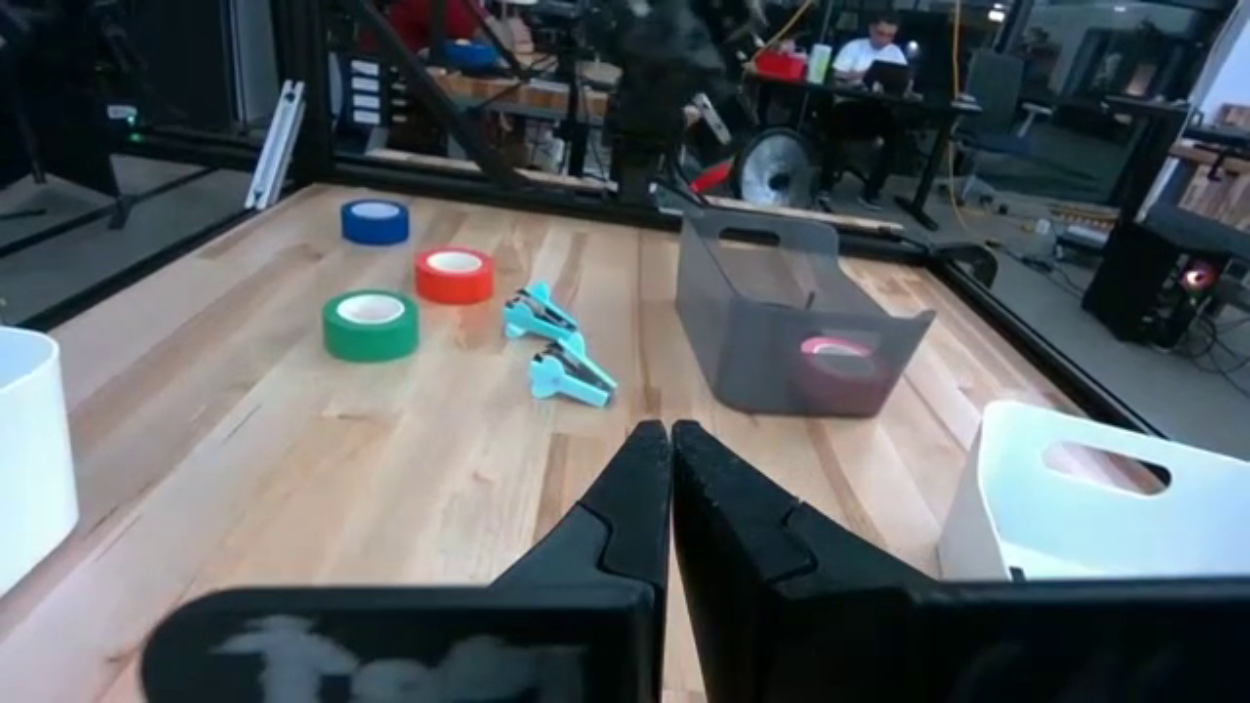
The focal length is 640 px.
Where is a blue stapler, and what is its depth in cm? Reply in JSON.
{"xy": [567, 373], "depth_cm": 41.2}
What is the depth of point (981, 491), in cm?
27.6
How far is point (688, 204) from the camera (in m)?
0.74
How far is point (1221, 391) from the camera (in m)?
2.42
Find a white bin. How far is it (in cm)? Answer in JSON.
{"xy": [36, 459], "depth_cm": 23.6}
